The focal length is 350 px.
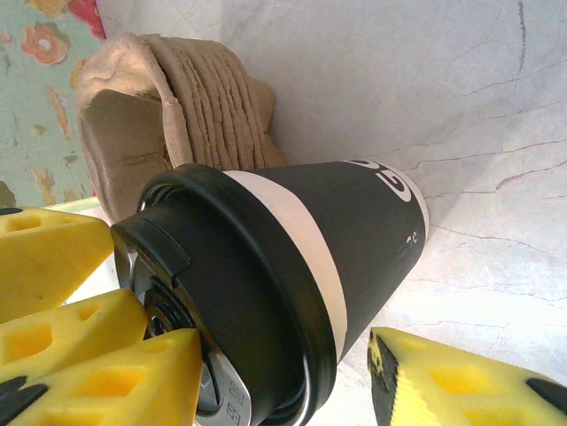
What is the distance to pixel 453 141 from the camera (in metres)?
0.153

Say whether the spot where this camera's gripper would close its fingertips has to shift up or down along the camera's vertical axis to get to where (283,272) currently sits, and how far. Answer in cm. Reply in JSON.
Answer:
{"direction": "up", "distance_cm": 2.2}

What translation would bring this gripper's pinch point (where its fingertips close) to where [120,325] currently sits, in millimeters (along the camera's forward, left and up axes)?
(7, 47, 3)

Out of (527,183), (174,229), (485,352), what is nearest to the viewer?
(174,229)

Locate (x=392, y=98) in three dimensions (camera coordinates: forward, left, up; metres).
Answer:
(0.165, -0.054, 0.055)

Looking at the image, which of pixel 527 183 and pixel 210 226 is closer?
pixel 210 226

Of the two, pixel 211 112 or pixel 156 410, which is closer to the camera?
pixel 156 410

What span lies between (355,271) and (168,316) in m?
0.053

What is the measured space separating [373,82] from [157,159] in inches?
5.29

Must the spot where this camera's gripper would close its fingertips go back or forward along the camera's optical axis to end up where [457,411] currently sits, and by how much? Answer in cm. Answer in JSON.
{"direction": "back", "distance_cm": 3.8}

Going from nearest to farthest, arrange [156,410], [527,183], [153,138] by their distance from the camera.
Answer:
[156,410]
[527,183]
[153,138]

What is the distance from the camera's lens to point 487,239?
0.503 ft

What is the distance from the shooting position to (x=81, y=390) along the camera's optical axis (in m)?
0.064

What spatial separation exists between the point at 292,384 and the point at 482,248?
4.59 inches

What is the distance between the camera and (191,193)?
9.3cm

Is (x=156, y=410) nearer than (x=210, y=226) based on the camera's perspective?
Yes

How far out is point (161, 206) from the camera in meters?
0.093

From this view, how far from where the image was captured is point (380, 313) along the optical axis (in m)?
0.201

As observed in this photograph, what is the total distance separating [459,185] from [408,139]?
0.031 m

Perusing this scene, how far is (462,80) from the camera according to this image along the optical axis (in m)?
0.144

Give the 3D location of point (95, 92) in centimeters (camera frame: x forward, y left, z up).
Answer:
(19.0, 10.1, 6.7)

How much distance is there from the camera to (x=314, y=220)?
9.6 centimetres

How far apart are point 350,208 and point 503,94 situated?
8.4cm

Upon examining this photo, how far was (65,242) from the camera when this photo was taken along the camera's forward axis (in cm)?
13.9

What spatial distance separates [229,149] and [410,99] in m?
0.086

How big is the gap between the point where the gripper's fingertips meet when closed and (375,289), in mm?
35

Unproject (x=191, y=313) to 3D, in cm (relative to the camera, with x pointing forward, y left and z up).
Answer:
(7.8, 2.0, -2.2)
